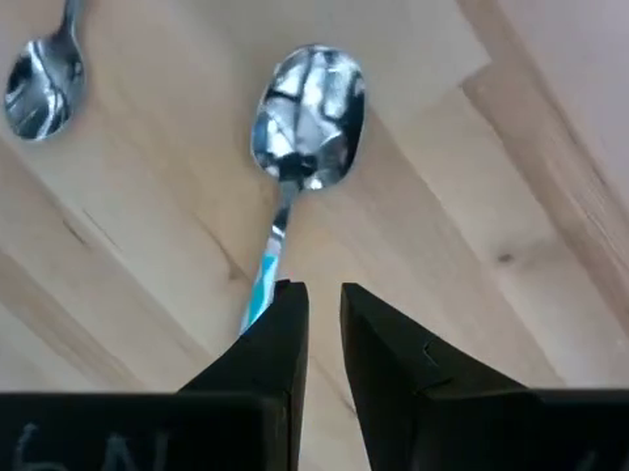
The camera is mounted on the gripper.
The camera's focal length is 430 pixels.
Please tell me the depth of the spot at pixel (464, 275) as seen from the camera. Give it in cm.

19.1 centimetres

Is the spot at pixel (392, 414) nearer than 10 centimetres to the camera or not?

yes

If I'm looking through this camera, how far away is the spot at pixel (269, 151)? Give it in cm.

16.6 centimetres

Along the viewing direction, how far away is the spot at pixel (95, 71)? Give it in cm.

16.9 centimetres

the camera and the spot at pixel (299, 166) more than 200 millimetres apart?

no

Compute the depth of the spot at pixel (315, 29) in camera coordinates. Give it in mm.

159 millimetres

